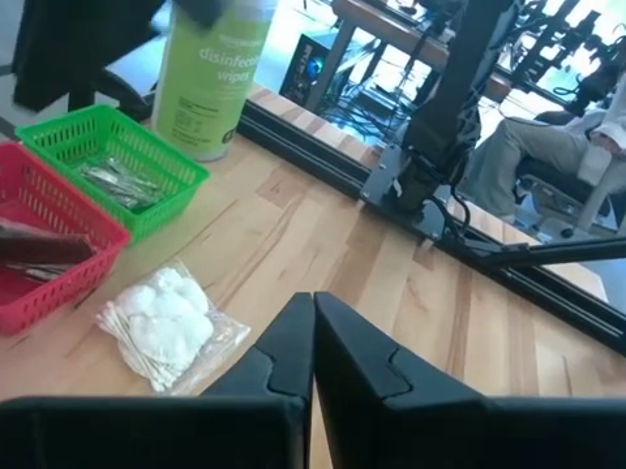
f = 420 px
Query: The spot at pixel <183, 90> and the spot at pixel <102, 306>: distance, in centimeters? Roughly is fine.
Result: 27 centimetres
Query: I need to know if the spot at pixel <58, 138> is closer than 30 centimetres to the camera. True or false?
Result: false
Query: what is distance of the spot at pixel <284, 64> to the camera
I need it in centimeters. Roughly is fine.
Result: 287 centimetres
Query: Which one is closer to the lens, the spot at pixel <183, 90> or the spot at pixel <101, 95>, in this image?
Result: the spot at pixel <183, 90>
